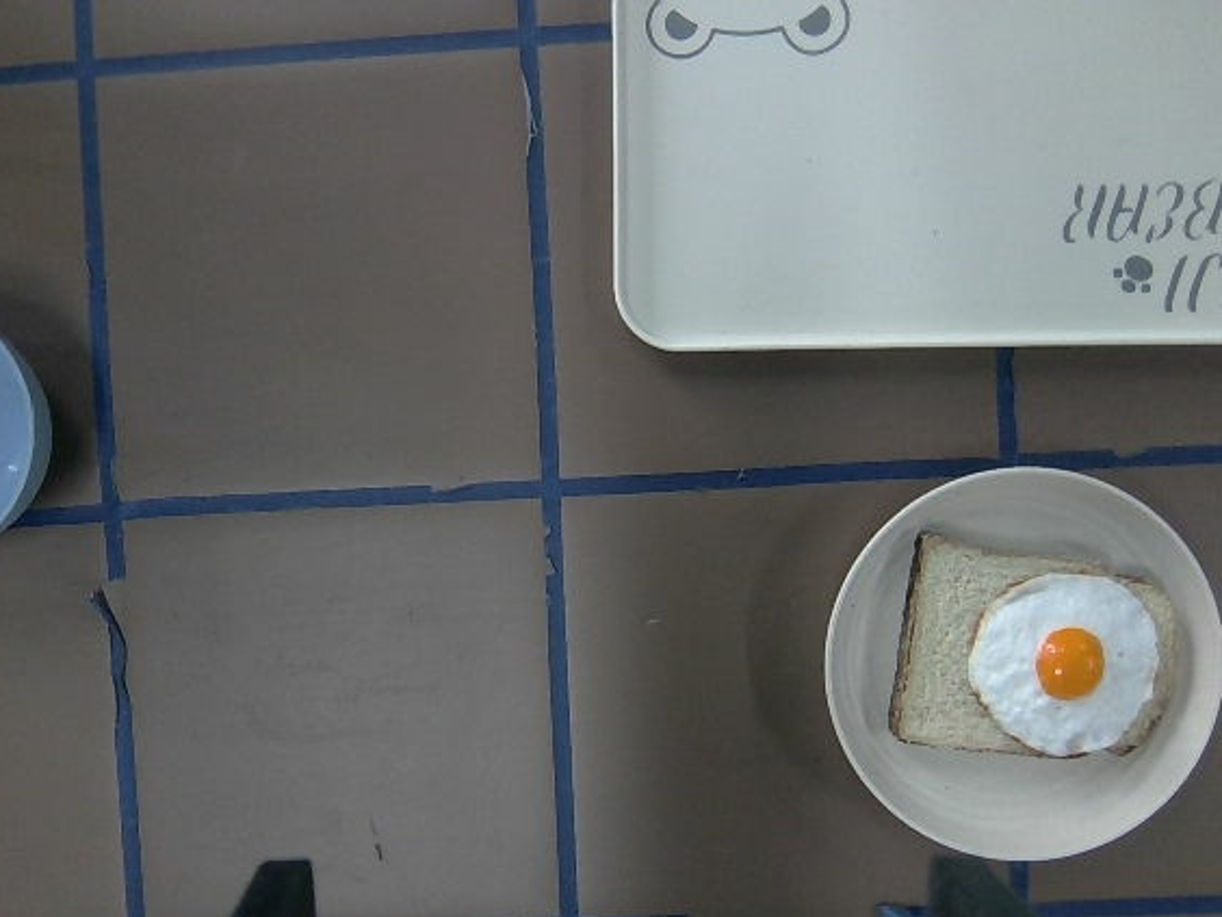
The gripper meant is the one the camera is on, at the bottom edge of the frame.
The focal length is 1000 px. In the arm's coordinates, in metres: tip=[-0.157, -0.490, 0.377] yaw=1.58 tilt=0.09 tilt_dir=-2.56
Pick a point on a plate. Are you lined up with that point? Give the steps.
Plate: pixel (1002, 807)
Where the gripper would land: (593, 609)
Gap right in the picture ≈ 0.213 m
Gap up in the picture ≈ -0.104 m
Picture right, in the arm's axes = (cos(yaw), sin(yaw)) = (cos(1.58), sin(1.58)) = (-0.009, 1.000)
Picture up, in the arm's axes = (-sin(yaw), cos(yaw)) = (-1.000, -0.009)
Move = gap right × picture right + gap up × picture up = 0.213 × (-0.009, 1.000) + (-0.104) × (-1.000, -0.009) = (0.102, 0.214) m
New position = tip + move = (-0.157, -0.490) + (0.102, 0.214) = (-0.055, -0.276) m
Distance to move = √(0.102² + 0.214²) = 0.237 m
Lined up (within 0.02 m)? 0.237 ≥ 0.02, so no
